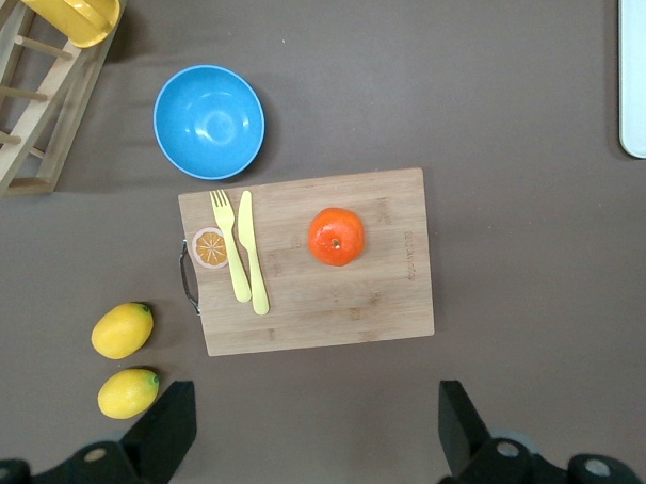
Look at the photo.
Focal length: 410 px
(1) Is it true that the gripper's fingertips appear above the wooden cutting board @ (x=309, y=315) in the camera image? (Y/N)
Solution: N
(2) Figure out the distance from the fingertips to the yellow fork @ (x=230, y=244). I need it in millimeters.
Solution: 423 mm
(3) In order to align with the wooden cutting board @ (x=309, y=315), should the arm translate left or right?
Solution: Left
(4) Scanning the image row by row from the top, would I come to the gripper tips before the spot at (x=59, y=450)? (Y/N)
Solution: Y
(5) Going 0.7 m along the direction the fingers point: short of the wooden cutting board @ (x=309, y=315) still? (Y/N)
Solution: N
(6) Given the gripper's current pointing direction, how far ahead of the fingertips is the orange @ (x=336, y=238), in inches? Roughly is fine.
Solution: 13 in
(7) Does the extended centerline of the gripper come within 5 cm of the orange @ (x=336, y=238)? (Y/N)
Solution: Y
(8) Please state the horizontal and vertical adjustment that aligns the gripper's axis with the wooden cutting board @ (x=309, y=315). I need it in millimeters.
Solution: Left by 39 mm, down by 88 mm
